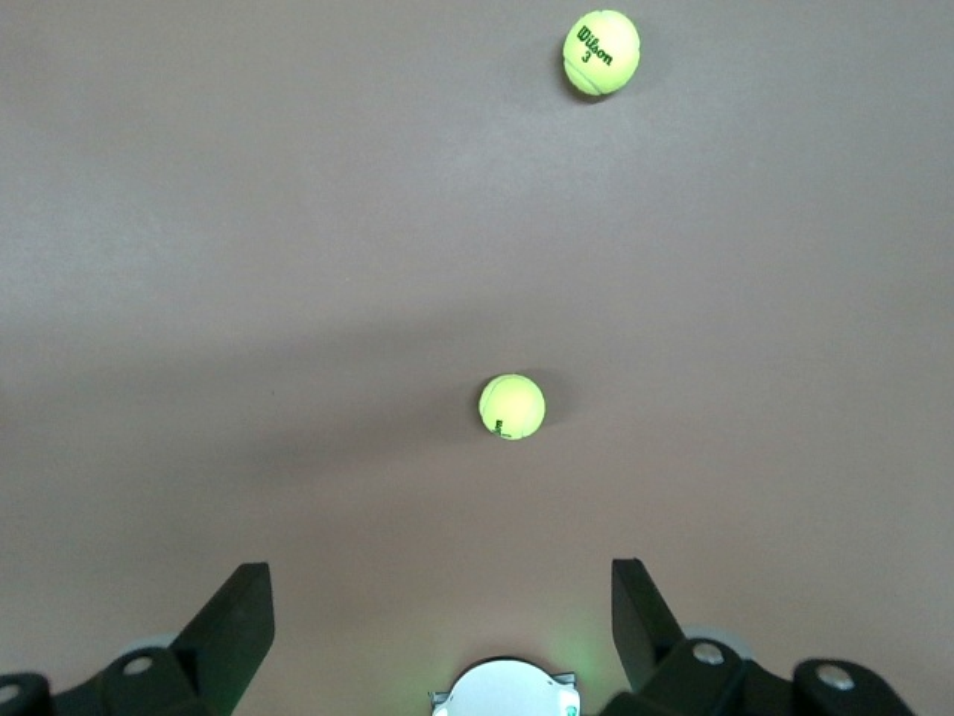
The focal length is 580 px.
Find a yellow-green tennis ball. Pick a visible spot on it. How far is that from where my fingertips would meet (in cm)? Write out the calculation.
Where the fingertips would meet: at (442, 570), depth ≈ 16.4 cm
Yellow-green tennis ball: at (601, 48), depth ≈ 49.2 cm
Ahead = object depth - fingertip depth = 49.2 - 16.4 = 32.8 cm
Right of the fingertips ≈ 11.5 cm
Down from the fingertips ≈ -32.8 cm
Total distance = √(ahead² + right² + down²) = √(32.8² + 11.5² + (-32.8)²) = 47.8 cm
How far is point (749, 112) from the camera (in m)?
0.56
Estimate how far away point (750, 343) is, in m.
0.62
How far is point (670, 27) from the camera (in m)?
0.55
